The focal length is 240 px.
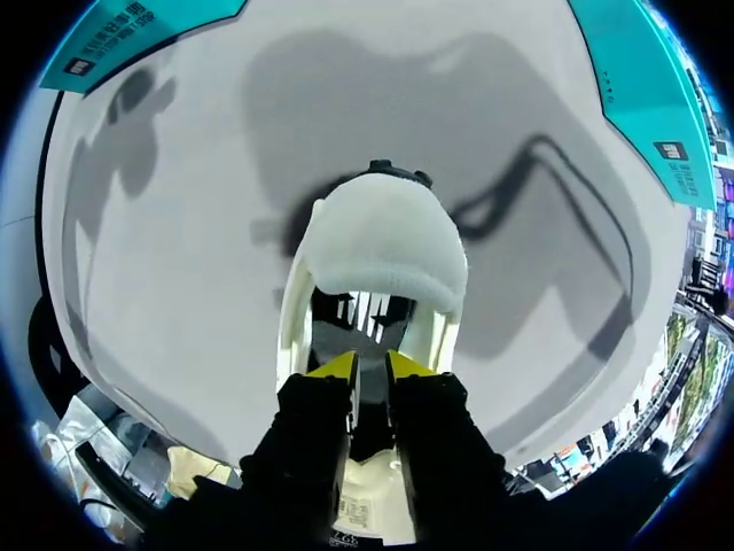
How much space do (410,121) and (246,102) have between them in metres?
0.128

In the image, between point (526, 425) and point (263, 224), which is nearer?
point (263, 224)

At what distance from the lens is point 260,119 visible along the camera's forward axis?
145 mm

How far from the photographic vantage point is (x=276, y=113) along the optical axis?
0.476 feet

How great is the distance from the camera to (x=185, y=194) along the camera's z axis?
15.5cm

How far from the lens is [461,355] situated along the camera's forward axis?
0.662 ft

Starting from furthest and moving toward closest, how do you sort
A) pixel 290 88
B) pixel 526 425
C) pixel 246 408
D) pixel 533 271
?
pixel 526 425
pixel 246 408
pixel 533 271
pixel 290 88

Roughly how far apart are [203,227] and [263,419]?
213 millimetres

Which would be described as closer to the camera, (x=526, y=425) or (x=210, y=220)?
(x=210, y=220)

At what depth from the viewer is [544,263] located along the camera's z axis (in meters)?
0.184

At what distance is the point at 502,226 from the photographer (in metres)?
0.174

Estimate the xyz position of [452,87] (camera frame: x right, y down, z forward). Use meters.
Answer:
(0.062, -0.137, 0.145)

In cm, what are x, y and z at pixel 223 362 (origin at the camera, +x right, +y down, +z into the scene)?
(-14.8, 9.6, 19.5)

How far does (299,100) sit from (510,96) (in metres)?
0.173

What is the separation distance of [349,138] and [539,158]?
0.162 metres

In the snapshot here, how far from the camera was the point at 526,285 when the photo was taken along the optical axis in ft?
0.617

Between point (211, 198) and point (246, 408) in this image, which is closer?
point (211, 198)

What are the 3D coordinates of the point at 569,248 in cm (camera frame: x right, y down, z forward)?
(19.4, -1.6, 18.2)

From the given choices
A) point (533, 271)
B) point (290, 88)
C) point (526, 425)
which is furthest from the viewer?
point (526, 425)

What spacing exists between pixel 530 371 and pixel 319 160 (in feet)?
0.979

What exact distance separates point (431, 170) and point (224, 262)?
0.175 metres

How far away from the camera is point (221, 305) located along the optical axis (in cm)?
18.0

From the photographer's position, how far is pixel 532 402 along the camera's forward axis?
0.232 metres
